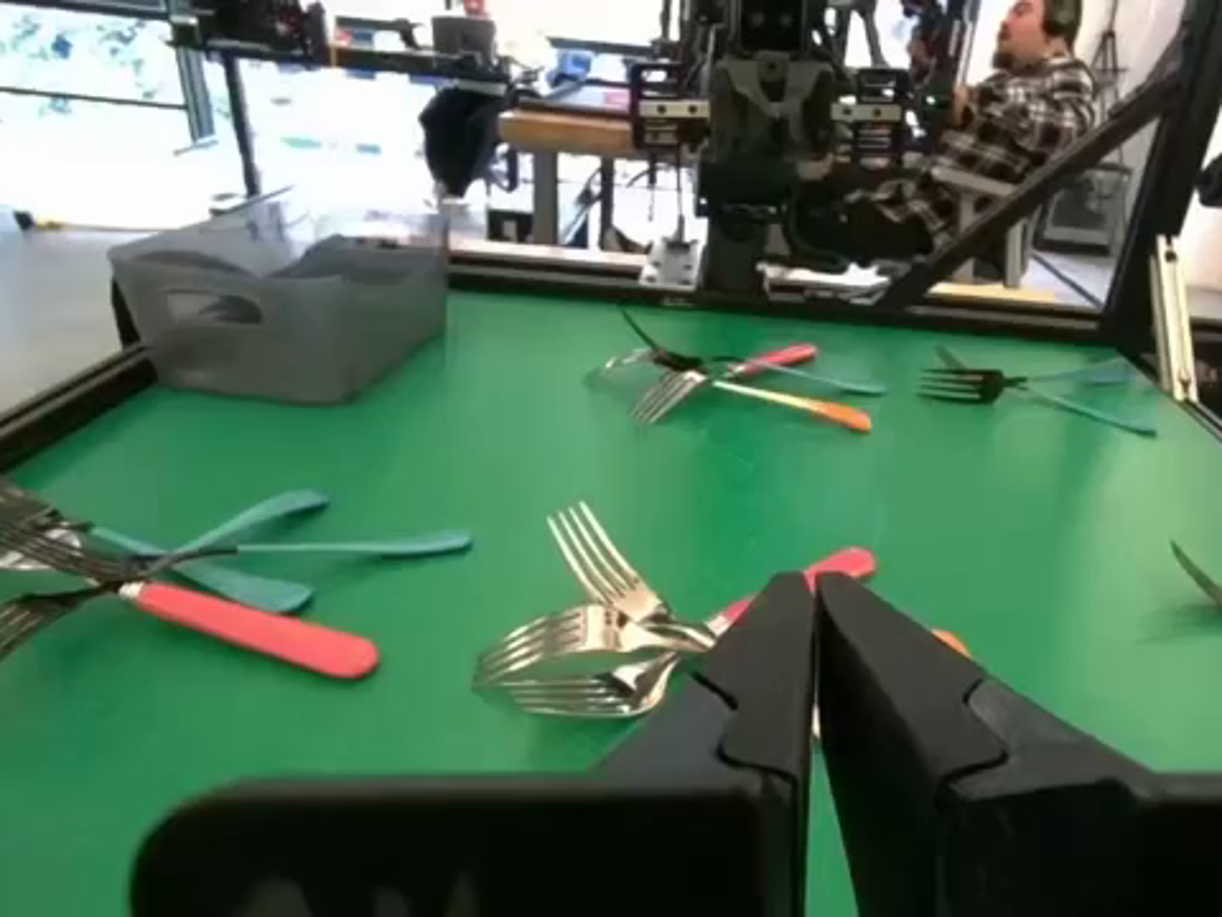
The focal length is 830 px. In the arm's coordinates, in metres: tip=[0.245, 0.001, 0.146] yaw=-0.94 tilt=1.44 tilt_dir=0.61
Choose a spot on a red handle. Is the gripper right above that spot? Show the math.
Red handle: at (306, 645)
Spot straight below the gripper: below the picture
Error right in the picture ≈ -0.157 m
Error up in the picture ≈ 0.154 m
Picture right, in the arm's axes = (cos(yaw), sin(yaw)) = (cos(-0.94), sin(-0.94)) = (0.590, -0.808)
Picture up, in the arm's axes = (-sin(yaw), cos(yaw)) = (0.808, 0.590)
Move = error right × picture right + error up × picture up = -0.157 × (0.590, -0.808) + 0.154 × (0.808, 0.590) = (0.032, 0.218) m
New position = tip + move = (0.245, 0.001) + (0.032, 0.218) = (0.277, 0.219) m
Distance to move = √(0.032² + 0.218²) = 0.220 m
Lined up (within 0.02 m)? 0.220 ≥ 0.02, so no
